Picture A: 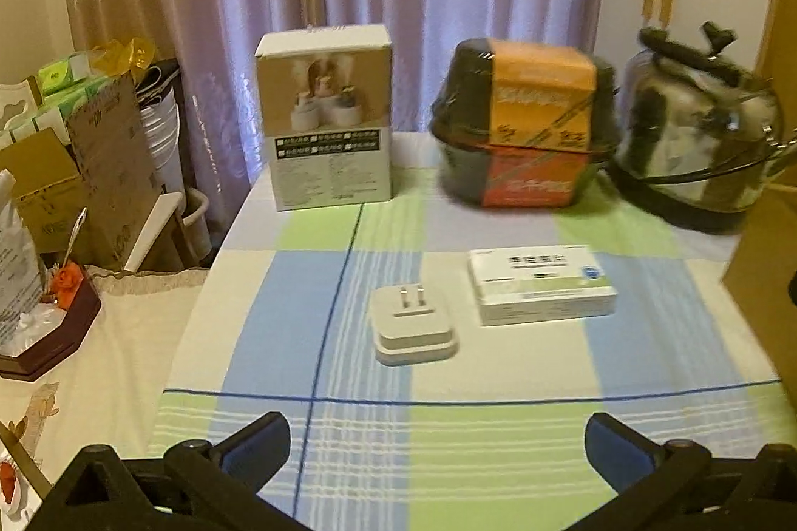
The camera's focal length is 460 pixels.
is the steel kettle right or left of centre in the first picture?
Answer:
right
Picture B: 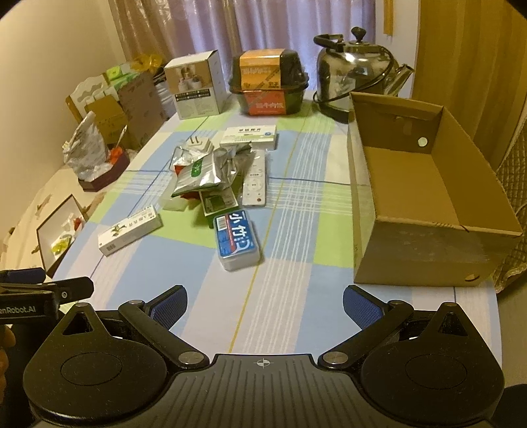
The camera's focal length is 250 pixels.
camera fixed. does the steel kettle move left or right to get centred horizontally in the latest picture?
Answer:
left
